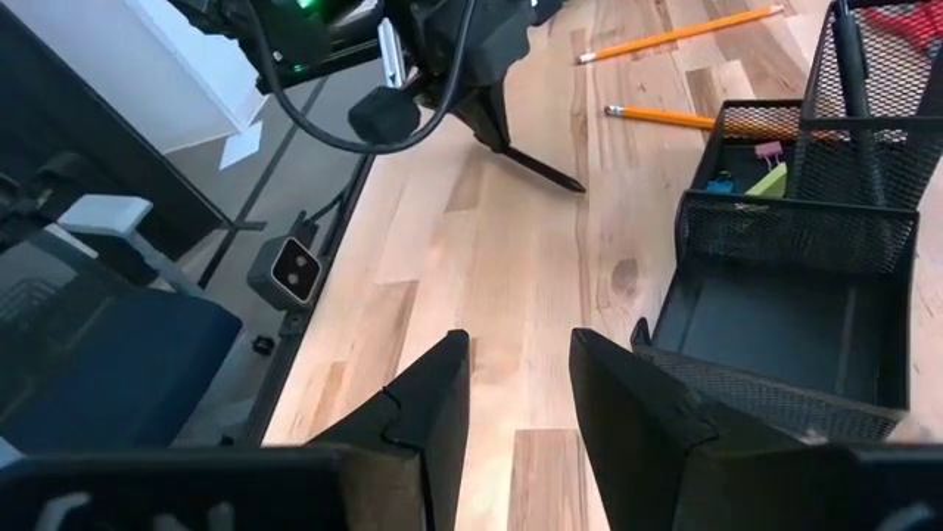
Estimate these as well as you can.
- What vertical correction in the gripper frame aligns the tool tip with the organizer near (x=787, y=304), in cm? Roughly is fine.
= down: 6
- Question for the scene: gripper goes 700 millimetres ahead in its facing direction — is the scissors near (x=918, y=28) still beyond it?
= no
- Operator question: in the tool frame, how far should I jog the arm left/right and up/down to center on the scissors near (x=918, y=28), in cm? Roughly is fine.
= right: 31, up: 10
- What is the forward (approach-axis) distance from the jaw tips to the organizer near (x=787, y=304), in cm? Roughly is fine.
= 14
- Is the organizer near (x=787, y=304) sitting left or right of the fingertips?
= right
